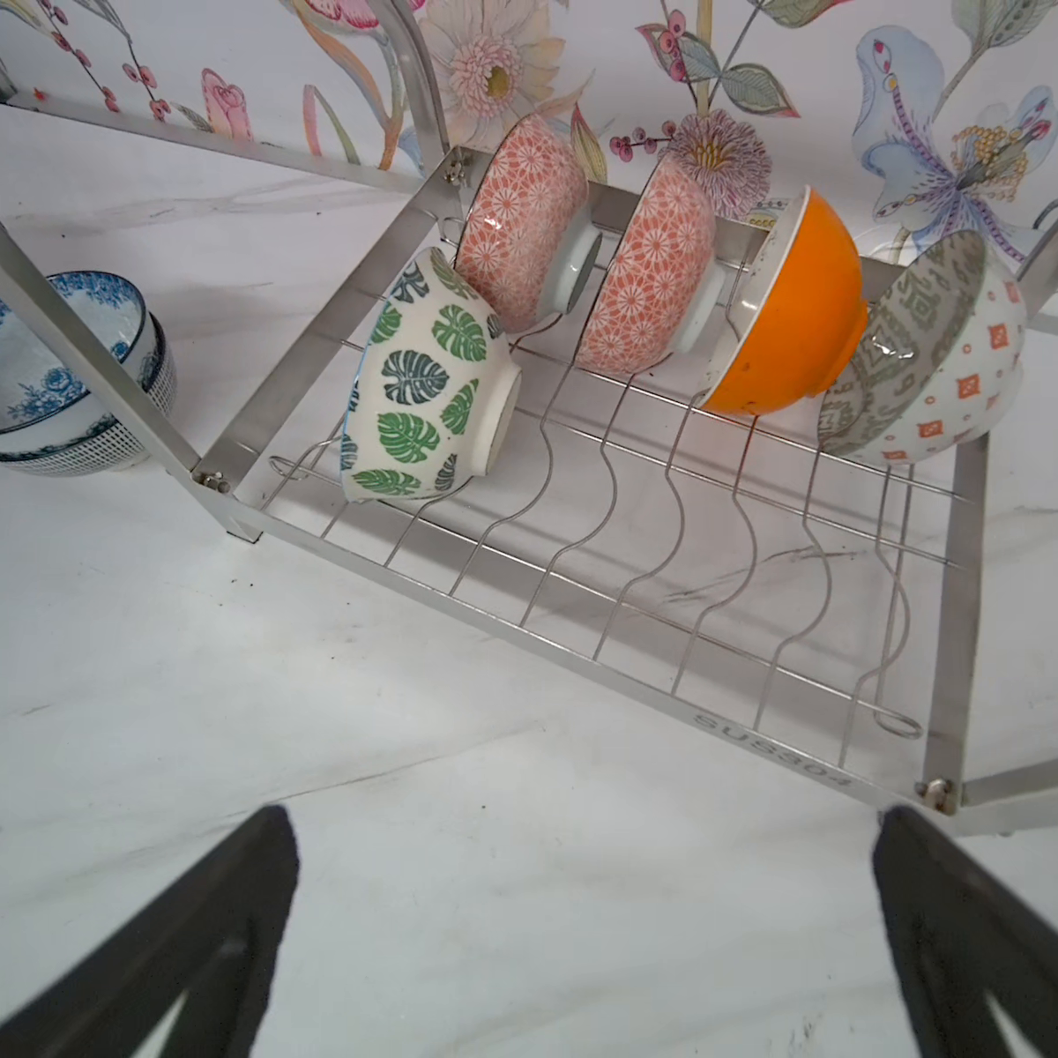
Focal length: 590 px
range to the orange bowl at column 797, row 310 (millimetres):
270
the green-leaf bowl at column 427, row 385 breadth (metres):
0.066
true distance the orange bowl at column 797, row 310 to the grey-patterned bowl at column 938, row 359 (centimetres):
6.3
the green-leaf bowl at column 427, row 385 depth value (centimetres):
24.4
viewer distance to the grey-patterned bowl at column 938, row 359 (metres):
0.259
